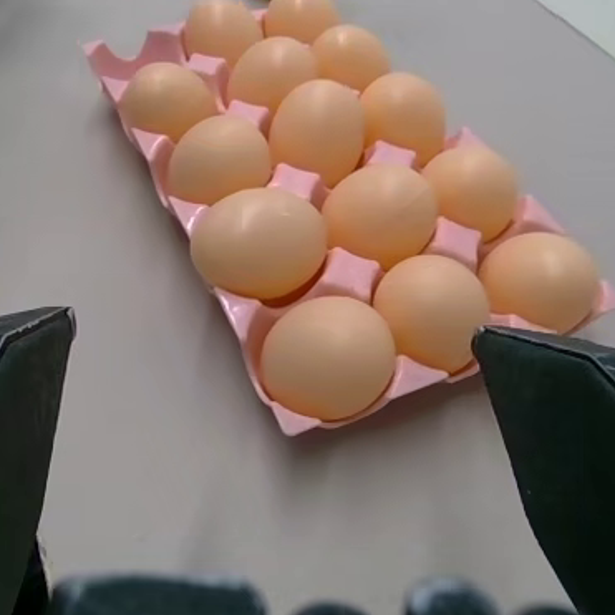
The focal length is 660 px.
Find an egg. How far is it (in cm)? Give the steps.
Pixel: (329, 355)
Opposite edges: (261, 358), (395, 358)
Apparent size = 395 - 261 = 134 px
Real size ≈ 4.3 cm
Depth = focal length · real size / apparent size = 660 · 4.3 / 134 = 21.2 cm
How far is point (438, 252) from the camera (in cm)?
24.3
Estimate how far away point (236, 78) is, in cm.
29.8
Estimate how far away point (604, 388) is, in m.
0.071
